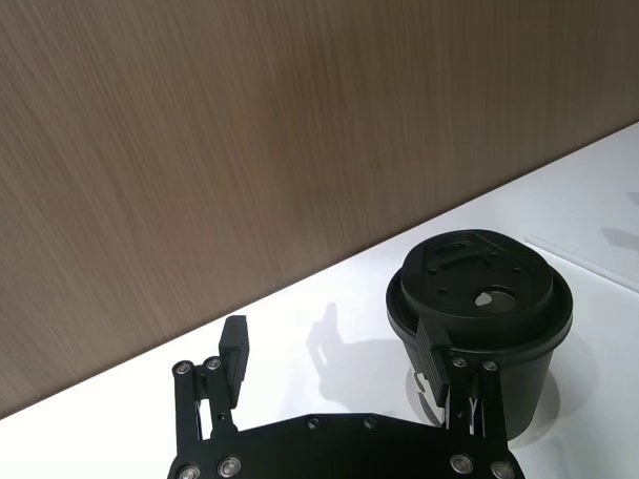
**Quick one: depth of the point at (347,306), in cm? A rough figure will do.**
37 cm

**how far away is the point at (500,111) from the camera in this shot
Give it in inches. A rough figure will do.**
18 in

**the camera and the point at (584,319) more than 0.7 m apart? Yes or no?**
no

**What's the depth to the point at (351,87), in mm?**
375 mm

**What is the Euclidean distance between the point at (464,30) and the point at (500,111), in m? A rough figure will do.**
0.11 m

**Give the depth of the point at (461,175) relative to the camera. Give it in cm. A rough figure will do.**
48 cm

